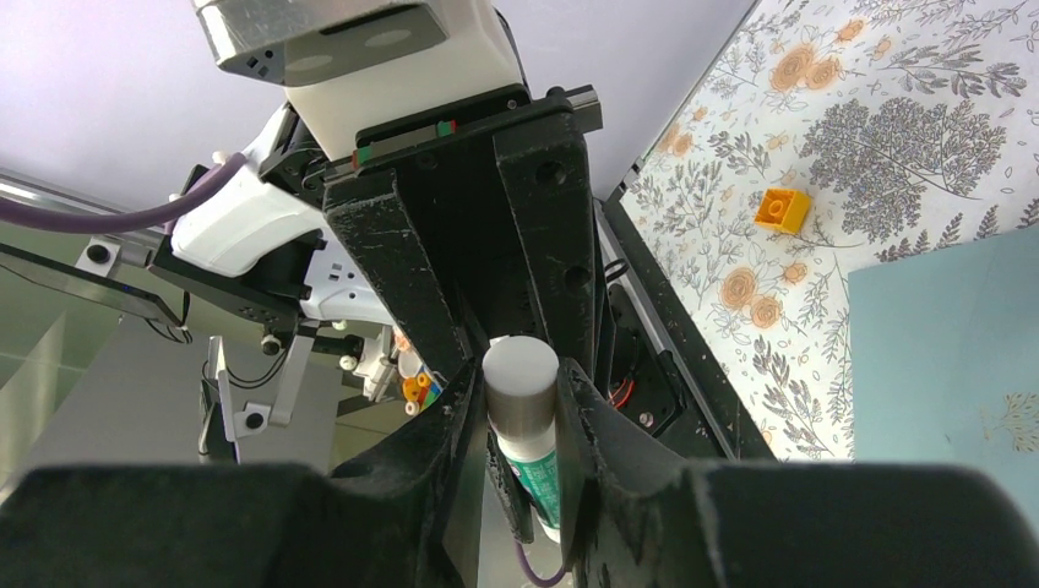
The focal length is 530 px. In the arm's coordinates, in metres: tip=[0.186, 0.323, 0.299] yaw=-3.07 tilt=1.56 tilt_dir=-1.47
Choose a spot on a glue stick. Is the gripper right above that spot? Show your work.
Glue stick: at (521, 361)
Spot straight below the gripper: (1021, 518)
Offset right in the picture ≈ 0.011 m, after correcting for the viewing angle (in raw pixels, the point is left of the landing spot)
Offset up in the picture ≈ -0.008 m, after correcting for the viewing angle (in raw pixels, the point is above the landing spot)
Picture right, in the arm's axes = (cos(yaw), sin(yaw)) = (cos(-3.07), sin(-3.07)) = (-0.997, -0.072)
Picture up, in the arm's axes = (-sin(yaw), cos(yaw)) = (0.072, -0.997)
Move = offset right × picture right + offset up × picture up = 0.011 × (-0.997, -0.072) + (-0.008) × (0.072, -0.997) = (-0.012, 0.007) m
Goal = tip + move = (0.186, 0.323) + (-0.012, 0.007) = (0.174, 0.330) m
Distance to move = √((-0.012)² + 0.007²) = 0.014 m
Lined up (within 0.02 m)? 0.014 < 0.02, so yes
